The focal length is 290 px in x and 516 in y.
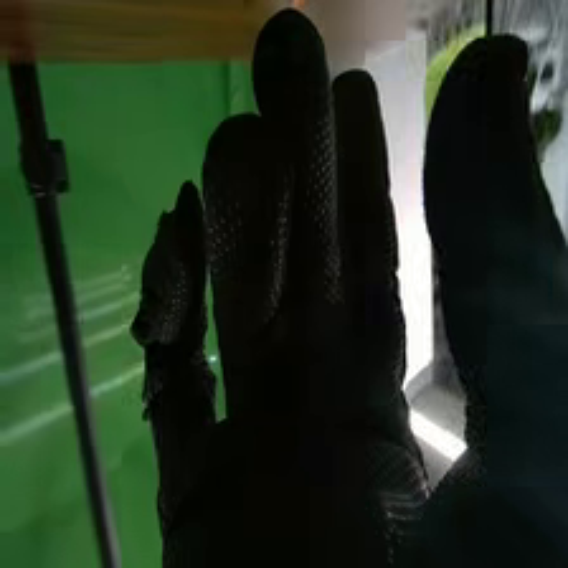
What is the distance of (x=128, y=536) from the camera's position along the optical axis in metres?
1.10

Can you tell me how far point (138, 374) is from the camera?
3.624ft

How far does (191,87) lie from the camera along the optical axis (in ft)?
3.83

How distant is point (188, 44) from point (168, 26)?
40 millimetres

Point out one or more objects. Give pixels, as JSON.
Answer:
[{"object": "green cloth", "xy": [128, 229]}]

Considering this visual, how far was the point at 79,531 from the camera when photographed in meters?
1.05

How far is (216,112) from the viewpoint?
1235 mm

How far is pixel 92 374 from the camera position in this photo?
102.6cm

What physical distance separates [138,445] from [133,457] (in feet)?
0.10

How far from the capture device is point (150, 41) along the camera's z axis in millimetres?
287

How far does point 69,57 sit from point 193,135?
95.2cm

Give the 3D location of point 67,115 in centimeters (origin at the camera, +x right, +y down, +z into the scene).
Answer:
(-75.0, -32.0, 96.9)

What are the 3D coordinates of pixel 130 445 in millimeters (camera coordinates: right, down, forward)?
(-606, 355, 1102)

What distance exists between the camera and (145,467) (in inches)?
44.82
